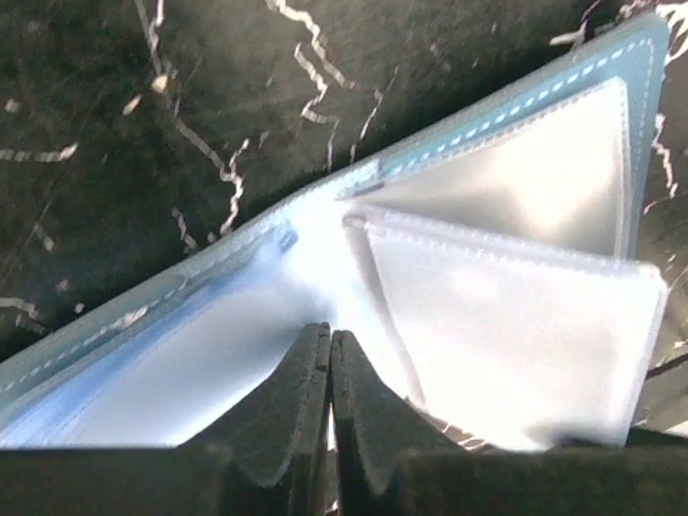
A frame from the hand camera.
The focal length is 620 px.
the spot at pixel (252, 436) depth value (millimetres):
81
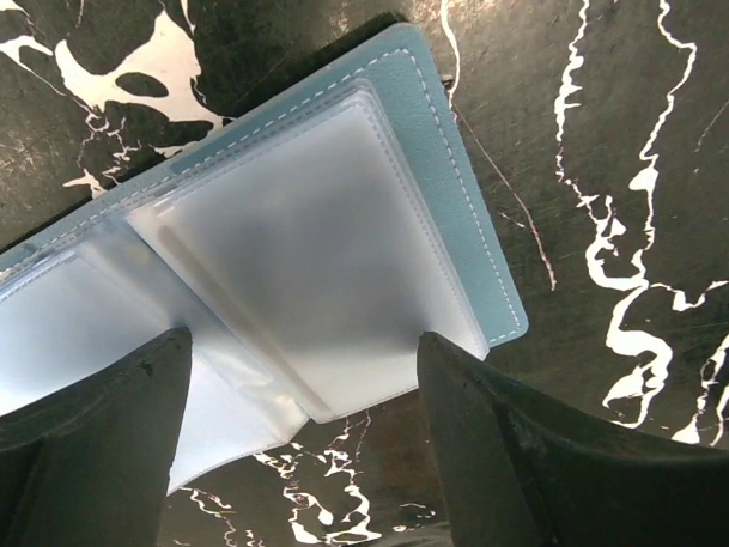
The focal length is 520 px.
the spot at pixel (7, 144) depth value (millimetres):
104
